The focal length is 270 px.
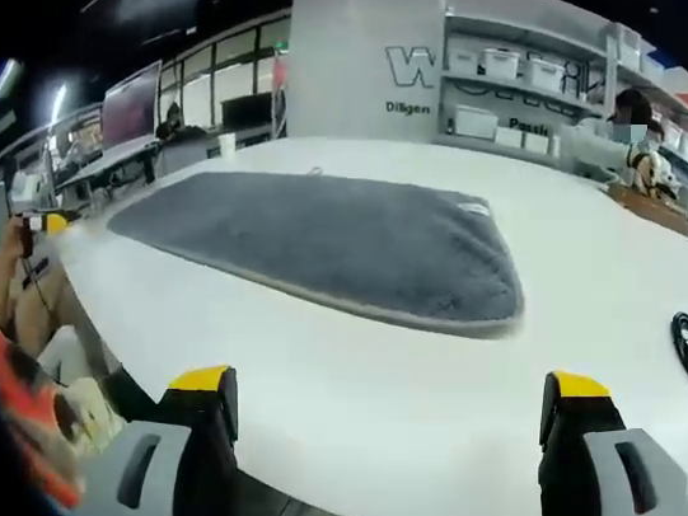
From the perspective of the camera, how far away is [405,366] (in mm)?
163

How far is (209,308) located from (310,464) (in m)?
0.159

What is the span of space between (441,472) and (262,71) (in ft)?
14.101

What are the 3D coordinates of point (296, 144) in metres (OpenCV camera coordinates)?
(-0.207, -0.469, 1.041)

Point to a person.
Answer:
(628, 139)

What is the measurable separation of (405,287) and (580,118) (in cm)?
307.4

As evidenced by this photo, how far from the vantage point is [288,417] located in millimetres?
135

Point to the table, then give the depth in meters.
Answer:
(571, 304), 0.190 meters

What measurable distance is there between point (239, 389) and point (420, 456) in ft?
0.378

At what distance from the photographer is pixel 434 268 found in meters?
0.248

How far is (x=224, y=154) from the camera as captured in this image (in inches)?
35.64

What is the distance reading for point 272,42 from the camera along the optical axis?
280.4 centimetres

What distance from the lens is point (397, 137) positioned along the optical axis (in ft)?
8.532

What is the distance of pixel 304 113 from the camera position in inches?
107.40

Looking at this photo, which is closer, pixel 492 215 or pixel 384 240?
pixel 384 240

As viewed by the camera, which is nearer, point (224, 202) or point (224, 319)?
point (224, 319)

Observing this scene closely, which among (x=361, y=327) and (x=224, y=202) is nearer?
(x=361, y=327)

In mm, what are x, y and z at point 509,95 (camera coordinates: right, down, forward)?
(1562, -1609, 1912)

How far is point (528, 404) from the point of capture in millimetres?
121
